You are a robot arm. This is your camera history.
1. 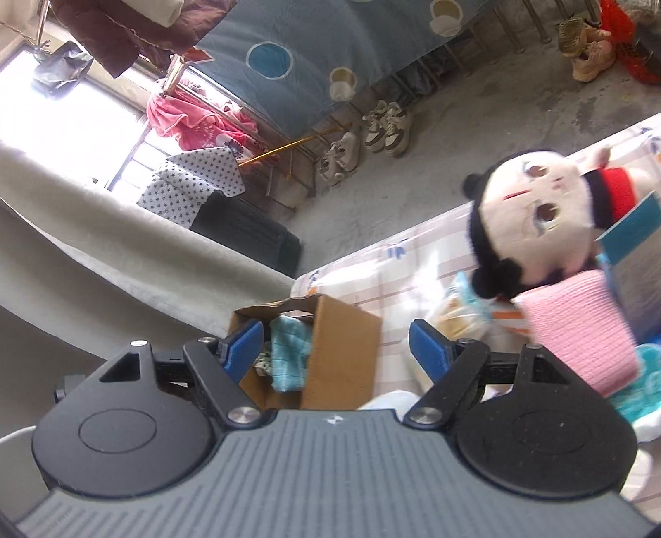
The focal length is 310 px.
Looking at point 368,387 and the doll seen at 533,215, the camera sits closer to the doll seen at 533,215.
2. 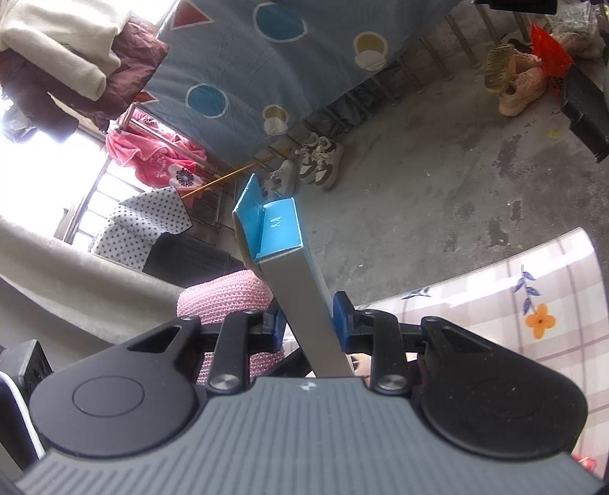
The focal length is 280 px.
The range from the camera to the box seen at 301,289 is 0.11 meters.
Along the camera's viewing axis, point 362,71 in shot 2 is 1.04 meters out.
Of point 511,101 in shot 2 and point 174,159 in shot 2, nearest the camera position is point 511,101 in shot 2.
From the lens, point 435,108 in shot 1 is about 1.29 meters away.
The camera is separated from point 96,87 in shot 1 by 1.54 meters.
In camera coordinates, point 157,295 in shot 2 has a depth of 1.09 meters.
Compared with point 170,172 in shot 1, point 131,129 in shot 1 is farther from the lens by 0.55 meters.
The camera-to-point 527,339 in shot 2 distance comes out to 0.22 meters.
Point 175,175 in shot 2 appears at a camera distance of 1.88 meters.
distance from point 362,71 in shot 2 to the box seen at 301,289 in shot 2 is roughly 1.19 meters
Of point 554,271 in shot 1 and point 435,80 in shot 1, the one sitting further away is point 435,80 in shot 1.
